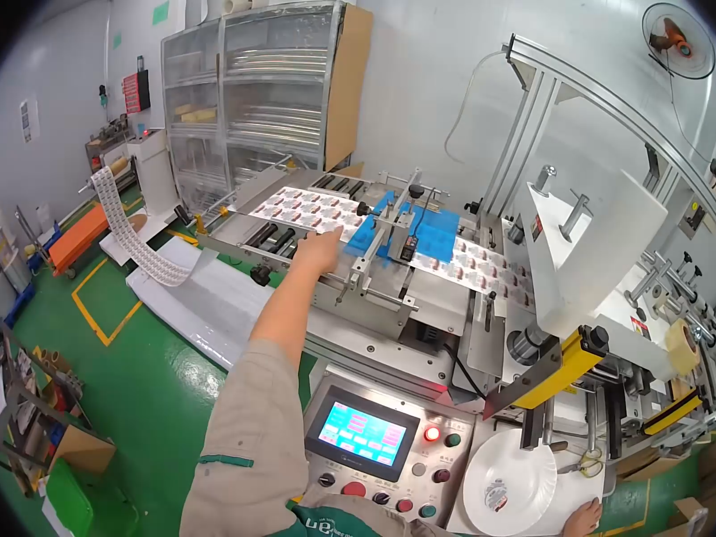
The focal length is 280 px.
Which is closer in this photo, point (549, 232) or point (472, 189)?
point (549, 232)

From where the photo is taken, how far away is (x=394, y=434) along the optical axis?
47.9cm

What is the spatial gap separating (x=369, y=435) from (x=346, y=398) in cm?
9.2

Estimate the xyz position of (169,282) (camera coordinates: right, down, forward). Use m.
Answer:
(-1.285, 0.081, 1.554)

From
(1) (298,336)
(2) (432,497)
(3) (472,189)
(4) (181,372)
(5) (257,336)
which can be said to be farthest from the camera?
(3) (472,189)

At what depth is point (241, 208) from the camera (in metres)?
0.701

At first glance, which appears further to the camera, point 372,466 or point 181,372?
point 181,372

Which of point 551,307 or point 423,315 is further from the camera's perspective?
point 423,315

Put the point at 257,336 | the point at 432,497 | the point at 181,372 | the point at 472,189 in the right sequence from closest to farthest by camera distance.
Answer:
the point at 257,336 < the point at 432,497 < the point at 181,372 < the point at 472,189

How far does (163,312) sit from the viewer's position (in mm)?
1457

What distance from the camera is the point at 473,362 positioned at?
436mm

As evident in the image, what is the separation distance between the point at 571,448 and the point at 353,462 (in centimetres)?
57.0

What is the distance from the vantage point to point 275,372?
0.851 ft

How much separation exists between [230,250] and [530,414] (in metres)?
0.718

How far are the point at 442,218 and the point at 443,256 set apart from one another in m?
0.164

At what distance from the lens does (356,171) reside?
1.629m

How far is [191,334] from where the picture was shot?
140.7cm

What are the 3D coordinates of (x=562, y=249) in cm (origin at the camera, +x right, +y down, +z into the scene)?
(37.7, -3.9, 40.6)

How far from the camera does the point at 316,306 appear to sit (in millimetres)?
570

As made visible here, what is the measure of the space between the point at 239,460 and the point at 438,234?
643 millimetres

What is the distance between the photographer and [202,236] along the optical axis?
61.8 centimetres

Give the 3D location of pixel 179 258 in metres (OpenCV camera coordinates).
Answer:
(-1.330, -0.087, 1.749)

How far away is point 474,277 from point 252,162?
1519 mm
